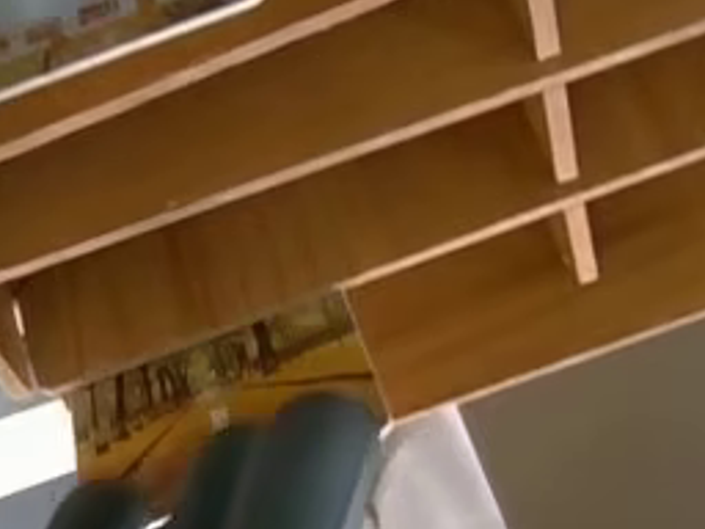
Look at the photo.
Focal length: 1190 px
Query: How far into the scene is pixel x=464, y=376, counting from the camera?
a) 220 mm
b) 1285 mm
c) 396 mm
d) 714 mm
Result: a) 220 mm
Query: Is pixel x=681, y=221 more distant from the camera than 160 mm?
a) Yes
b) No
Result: a) Yes
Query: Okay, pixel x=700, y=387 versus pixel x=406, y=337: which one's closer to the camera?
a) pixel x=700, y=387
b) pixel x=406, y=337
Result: b) pixel x=406, y=337
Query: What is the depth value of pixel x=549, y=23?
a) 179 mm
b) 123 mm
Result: a) 179 mm
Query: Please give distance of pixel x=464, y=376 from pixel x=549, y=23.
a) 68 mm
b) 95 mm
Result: a) 68 mm
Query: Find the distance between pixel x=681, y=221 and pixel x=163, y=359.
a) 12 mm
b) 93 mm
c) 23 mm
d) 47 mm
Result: b) 93 mm
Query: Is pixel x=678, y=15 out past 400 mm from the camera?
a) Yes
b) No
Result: b) No
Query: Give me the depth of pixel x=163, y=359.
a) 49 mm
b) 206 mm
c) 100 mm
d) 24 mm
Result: b) 206 mm
